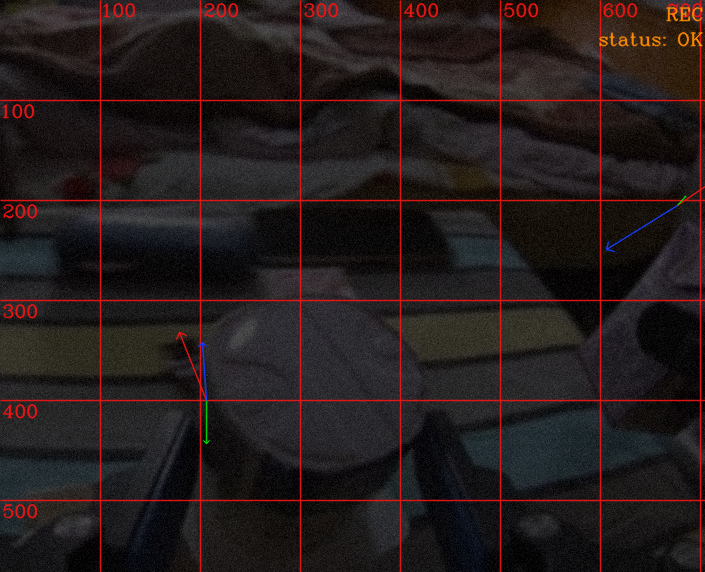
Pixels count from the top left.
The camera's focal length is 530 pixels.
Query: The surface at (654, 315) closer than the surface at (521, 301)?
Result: yes
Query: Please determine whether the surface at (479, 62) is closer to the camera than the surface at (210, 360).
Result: no
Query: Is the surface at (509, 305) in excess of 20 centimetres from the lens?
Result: yes
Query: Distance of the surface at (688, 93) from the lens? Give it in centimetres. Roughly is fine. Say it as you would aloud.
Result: one hundred twenty-eight centimetres
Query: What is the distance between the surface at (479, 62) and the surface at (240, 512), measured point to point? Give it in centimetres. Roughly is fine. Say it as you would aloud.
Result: one hundred seventy-two centimetres
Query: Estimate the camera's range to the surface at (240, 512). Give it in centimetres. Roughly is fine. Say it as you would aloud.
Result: eleven centimetres
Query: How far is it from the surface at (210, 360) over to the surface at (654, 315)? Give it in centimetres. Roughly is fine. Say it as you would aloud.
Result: thirteen centimetres
